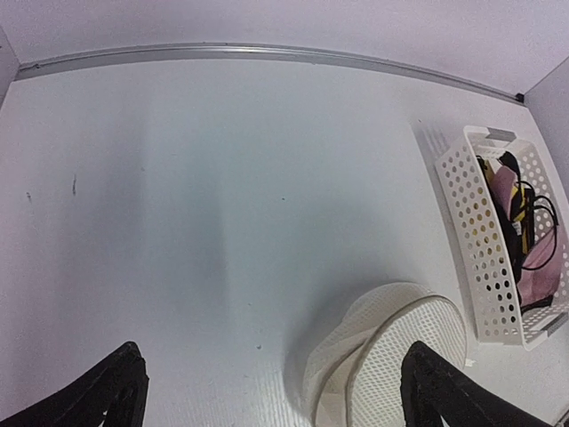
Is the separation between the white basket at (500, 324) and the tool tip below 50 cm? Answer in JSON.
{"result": true}

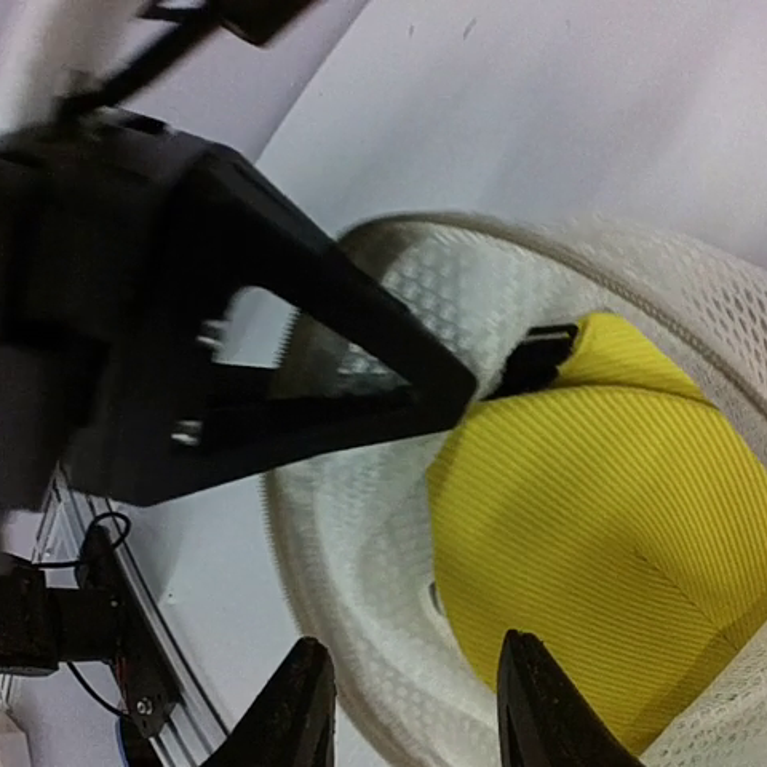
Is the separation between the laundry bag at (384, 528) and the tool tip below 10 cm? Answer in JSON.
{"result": true}

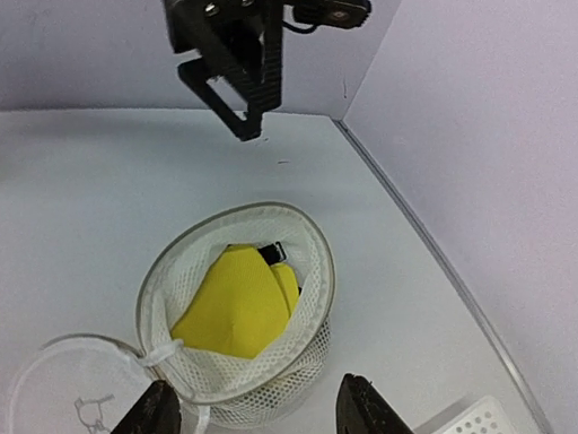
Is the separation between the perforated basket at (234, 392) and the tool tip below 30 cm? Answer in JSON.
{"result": true}

